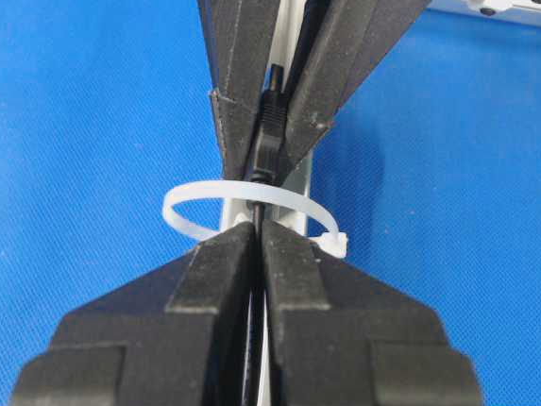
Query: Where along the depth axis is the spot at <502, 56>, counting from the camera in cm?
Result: 28.6 centimeters
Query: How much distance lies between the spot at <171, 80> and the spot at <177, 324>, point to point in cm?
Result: 19.4 centimeters
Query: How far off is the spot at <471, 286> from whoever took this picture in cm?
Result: 23.5 centimeters
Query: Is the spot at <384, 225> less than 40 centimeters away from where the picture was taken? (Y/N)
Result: Y
